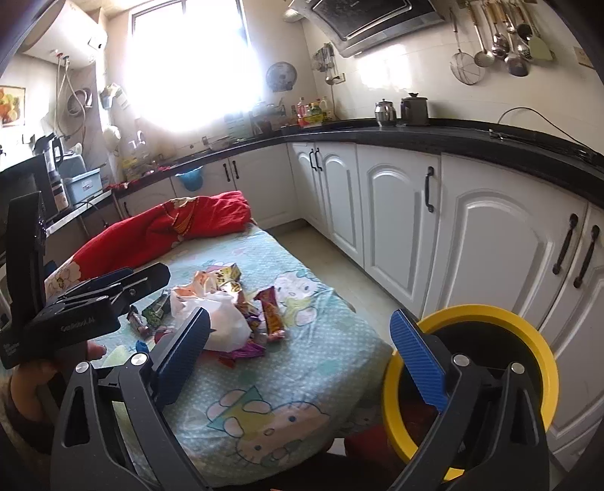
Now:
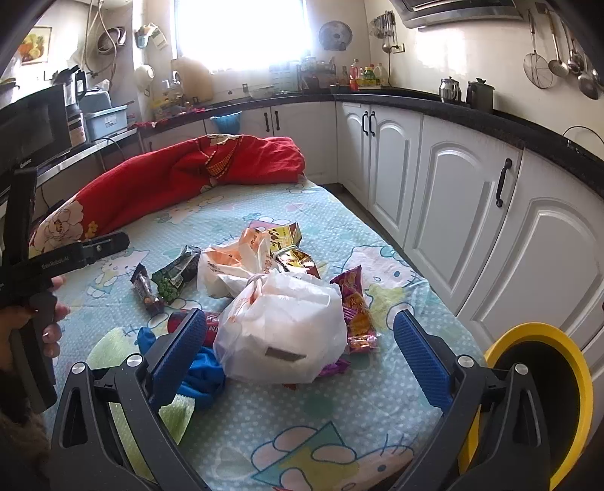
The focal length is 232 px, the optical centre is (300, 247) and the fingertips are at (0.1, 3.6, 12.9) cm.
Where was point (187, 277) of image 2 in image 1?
[166, 310]
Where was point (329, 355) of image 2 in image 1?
[234, 334]
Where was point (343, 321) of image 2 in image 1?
[238, 314]
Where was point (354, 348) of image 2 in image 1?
[269, 338]
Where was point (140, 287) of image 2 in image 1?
[134, 321]
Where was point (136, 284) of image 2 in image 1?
[131, 319]
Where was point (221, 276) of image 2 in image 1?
[184, 303]
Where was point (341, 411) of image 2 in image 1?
[261, 379]
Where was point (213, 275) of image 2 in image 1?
[180, 304]
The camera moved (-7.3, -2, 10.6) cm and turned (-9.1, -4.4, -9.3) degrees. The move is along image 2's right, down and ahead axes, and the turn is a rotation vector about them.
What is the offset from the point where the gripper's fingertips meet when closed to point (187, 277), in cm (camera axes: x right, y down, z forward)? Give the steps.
In image 1: (166, 310)
Lens distortion: too large to triangulate
Estimated depth ≈ 24.5 cm
Right of the camera ≈ -13.0 cm
Down from the camera ≈ 3.4 cm
Offset = (right, down, depth) − fingertips = (-13.0, 3.4, 24.5) − (0.1, 3.6, 12.9) = (-13.1, -0.2, 11.6) cm
Is that point where the fingertips would close? no
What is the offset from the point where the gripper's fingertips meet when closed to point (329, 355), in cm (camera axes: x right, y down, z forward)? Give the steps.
In image 1: (234, 334)
Lens distortion: too large to triangulate
Estimated depth ≈ 11.3 cm
Right of the camera ≈ 1.6 cm
Down from the camera ≈ 5.7 cm
Offset = (right, down, depth) − fingertips = (1.6, 5.7, 11.3) − (0.1, 3.6, 12.9) = (1.5, 2.1, -1.6) cm
Is that point where the fingertips would close? maybe
